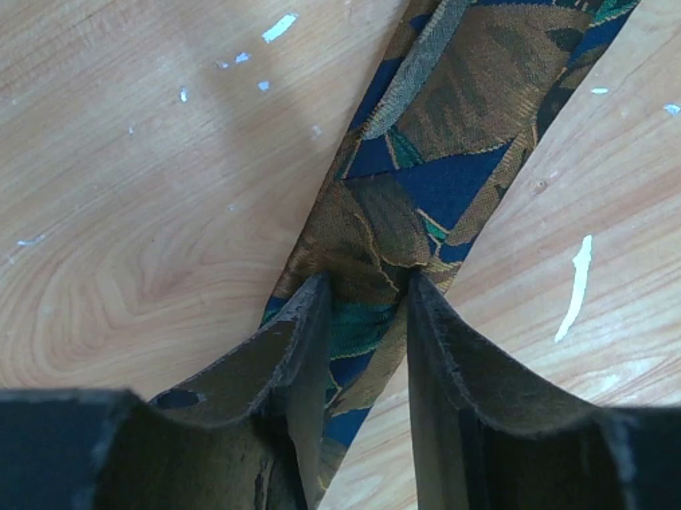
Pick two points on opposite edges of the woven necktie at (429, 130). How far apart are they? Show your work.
Actual size ≈ 4.1 cm
Opposite edges: (367, 90), (509, 183)
Size in pixels = √((509 - 367)² + (183 - 90)²) = 170 px
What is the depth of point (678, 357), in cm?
17.9
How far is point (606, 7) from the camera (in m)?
0.132
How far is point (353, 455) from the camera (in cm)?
17.7
